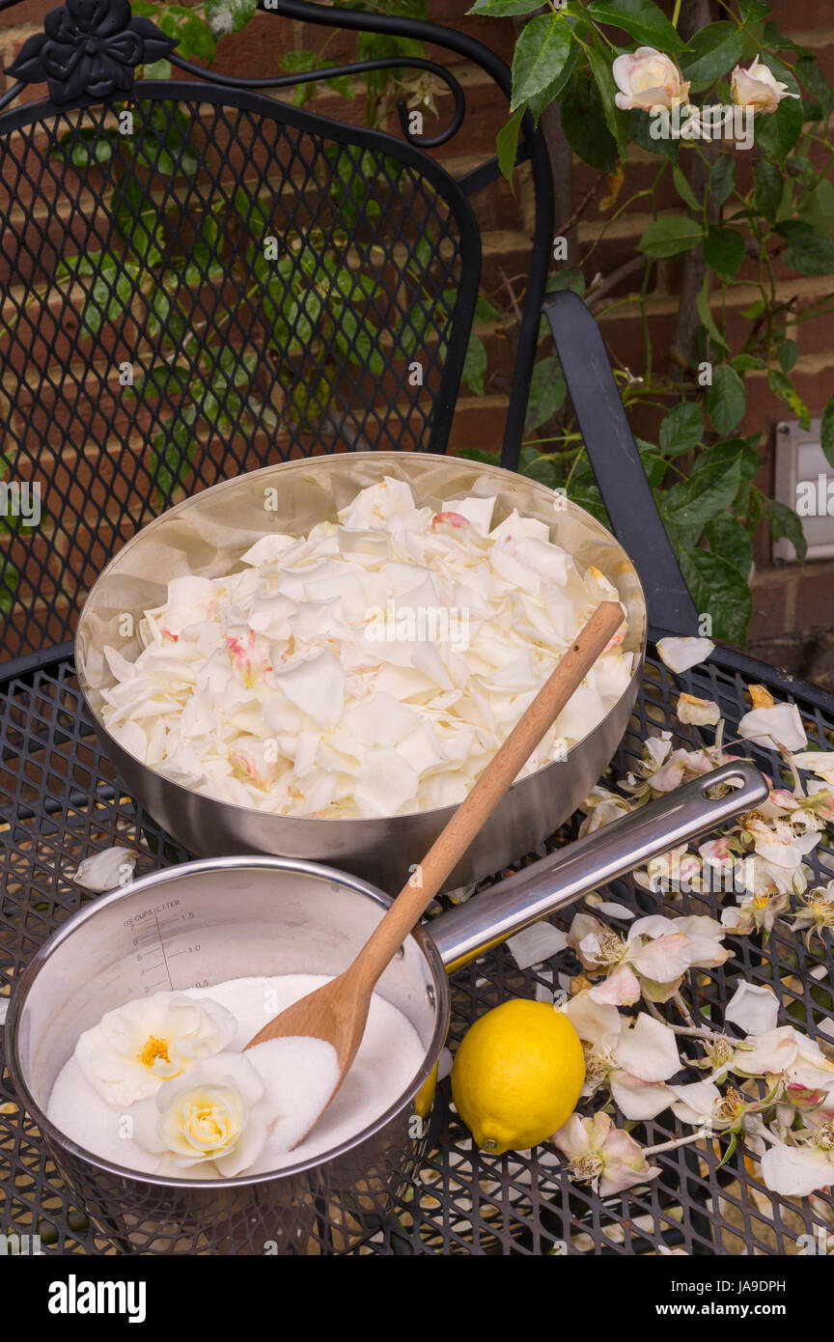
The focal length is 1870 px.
Query: How long is the saucepan handle @ 596,862, measured along its longest visible side?
a: 0.11 m
b: 0.17 m
c: 0.08 m
Result: b
Query: Can I get the width of the yellow lemon?
a: 0.06 m
b: 0.01 m
c: 0.03 m
d: 0.12 m
Result: a
Query: longest dimension the wooden spoon
a: 0.28 m
b: 0.48 m
c: 0.84 m
Result: a
Query: I'd like to know the width of the saucepan handle @ 596,862.
a: 0.05 m
b: 0.02 m
Result: b
Query: Find the distance between the yellow lemon @ 517,1076 and the wooden spoon @ 440,859.
a: 0.43 m
b: 0.10 m
c: 0.21 m
d: 0.05 m
Result: b
